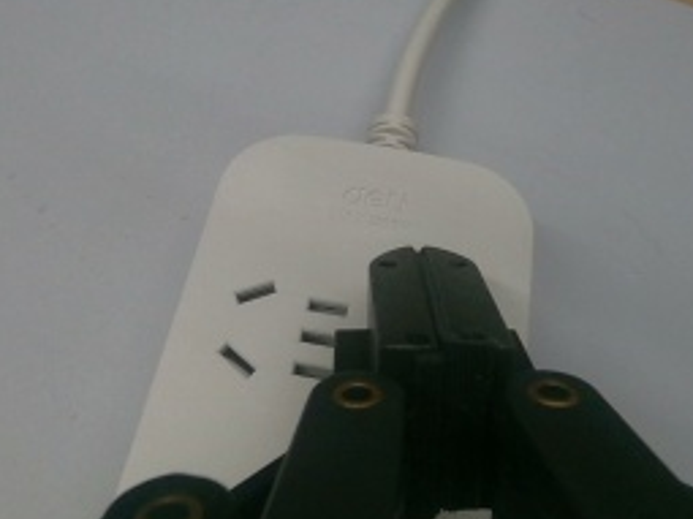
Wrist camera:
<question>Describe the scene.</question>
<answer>A white power strip with rounded corners lies on a plain pale grey surface, its white cord running off the top of the photo. Several dark slots are visible on its face, along with a faint embossed logo near the cord end. A black gripper with brass-coloured rings at its joints reaches in from the bottom and covers part of the strip.</answer>
<question>Range to the strip near (322, 235)? Roughly is fine. Don't use digits.</question>
<answer>twelve centimetres</answer>
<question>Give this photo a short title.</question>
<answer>Gripper over a white power strip</answer>
<question>Which is nearest the camera out of pixel (164, 376) and pixel (351, 91)?</question>
<answer>pixel (164, 376)</answer>
<question>Are the camera and pixel (178, 25) less than 40 centimetres apart?</question>
<answer>yes</answer>
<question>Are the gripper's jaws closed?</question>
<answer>Yes, they're together.</answer>
